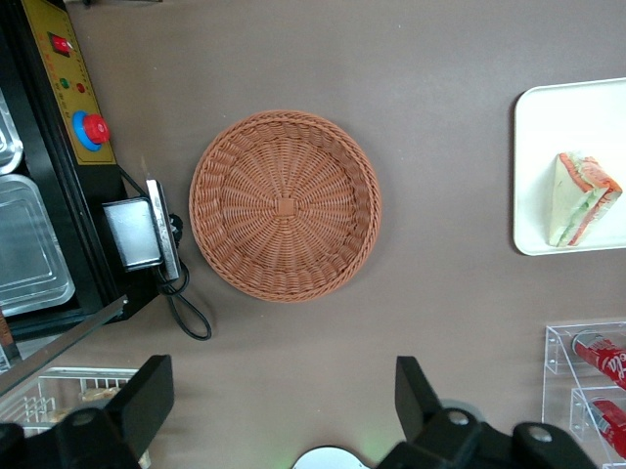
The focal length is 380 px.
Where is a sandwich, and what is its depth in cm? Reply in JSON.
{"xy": [579, 199], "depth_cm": 52.8}
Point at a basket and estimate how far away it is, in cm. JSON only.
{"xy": [283, 205], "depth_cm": 61.0}
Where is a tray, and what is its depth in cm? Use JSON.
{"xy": [548, 118], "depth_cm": 58.4}
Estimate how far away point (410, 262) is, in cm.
64.2
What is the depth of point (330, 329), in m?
0.672
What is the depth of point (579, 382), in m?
0.672
